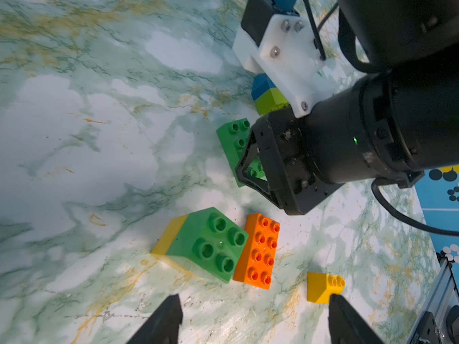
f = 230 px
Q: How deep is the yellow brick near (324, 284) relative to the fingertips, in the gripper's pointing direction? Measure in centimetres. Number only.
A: 11.9
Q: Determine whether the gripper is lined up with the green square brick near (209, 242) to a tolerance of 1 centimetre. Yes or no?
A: no
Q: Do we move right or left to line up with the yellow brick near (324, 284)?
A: right
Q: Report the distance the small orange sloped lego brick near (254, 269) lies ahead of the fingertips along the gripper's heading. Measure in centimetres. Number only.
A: 9.3
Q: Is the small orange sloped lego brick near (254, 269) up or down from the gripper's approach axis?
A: down
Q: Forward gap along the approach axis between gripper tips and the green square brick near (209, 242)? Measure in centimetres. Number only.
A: 3.9
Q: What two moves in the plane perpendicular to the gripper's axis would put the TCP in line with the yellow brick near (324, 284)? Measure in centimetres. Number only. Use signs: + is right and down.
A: (8.6, 13.1)
